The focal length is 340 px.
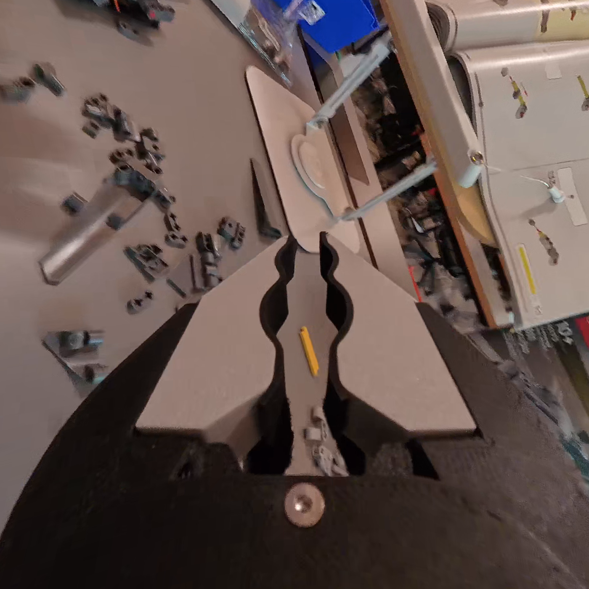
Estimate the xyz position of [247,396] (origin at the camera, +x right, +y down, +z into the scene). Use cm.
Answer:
(-0.9, 2.0, 7.1)

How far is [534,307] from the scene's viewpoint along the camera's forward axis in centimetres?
27.2

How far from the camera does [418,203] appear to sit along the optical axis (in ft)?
14.132

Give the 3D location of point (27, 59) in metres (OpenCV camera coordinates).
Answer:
(-0.144, -0.129, 0.182)

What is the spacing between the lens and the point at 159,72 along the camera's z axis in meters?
0.257

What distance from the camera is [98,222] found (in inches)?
7.40

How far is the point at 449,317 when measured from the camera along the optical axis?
4083 millimetres

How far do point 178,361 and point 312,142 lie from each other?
42.2 cm

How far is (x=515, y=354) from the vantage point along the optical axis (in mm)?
474

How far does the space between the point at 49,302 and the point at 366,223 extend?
44.9 centimetres

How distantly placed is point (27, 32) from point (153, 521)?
25.8 cm

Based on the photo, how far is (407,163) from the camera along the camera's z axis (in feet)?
11.746

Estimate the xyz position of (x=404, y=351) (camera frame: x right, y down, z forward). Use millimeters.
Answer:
(26, 13, 80)

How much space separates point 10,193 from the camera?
16.1cm

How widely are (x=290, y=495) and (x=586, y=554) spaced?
0.043m

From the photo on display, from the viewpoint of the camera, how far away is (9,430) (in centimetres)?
14.2
